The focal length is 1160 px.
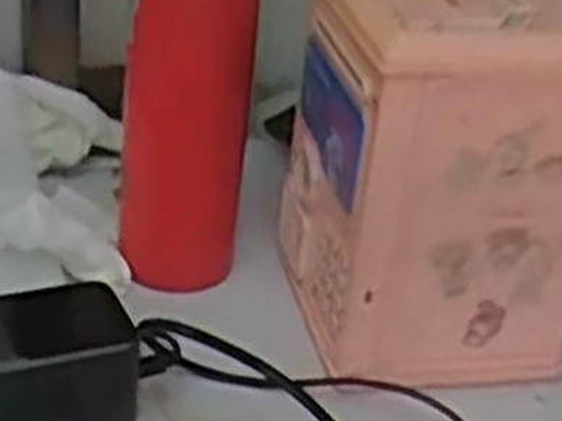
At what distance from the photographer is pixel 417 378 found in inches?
22.78

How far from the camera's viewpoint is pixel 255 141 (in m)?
0.794

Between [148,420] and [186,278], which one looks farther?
[186,278]

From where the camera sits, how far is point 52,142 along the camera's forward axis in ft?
2.399

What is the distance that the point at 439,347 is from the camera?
573mm

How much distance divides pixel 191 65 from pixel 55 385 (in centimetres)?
17.6

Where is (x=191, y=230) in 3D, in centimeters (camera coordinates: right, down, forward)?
(-4.8, 1.1, 62.9)

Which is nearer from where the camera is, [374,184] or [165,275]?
[374,184]

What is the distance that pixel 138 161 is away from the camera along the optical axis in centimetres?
59.0

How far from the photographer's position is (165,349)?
0.548m

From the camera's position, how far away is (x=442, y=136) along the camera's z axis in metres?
0.509

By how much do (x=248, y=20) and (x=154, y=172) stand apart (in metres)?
0.091

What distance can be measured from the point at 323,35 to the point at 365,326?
0.143 m

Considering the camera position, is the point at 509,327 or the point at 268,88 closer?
the point at 509,327

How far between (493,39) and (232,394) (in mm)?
207

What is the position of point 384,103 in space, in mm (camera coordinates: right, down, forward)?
(44, -46, 500)

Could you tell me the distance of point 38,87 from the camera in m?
0.725

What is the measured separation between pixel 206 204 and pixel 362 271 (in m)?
0.120

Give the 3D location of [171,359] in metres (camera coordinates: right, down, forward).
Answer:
(-0.052, 0.071, 0.548)

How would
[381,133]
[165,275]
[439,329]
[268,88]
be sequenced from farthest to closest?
1. [268,88]
2. [165,275]
3. [439,329]
4. [381,133]

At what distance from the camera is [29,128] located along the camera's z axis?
72.3 centimetres

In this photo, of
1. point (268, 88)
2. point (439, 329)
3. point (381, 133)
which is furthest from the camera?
point (268, 88)

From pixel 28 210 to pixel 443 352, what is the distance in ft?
0.739
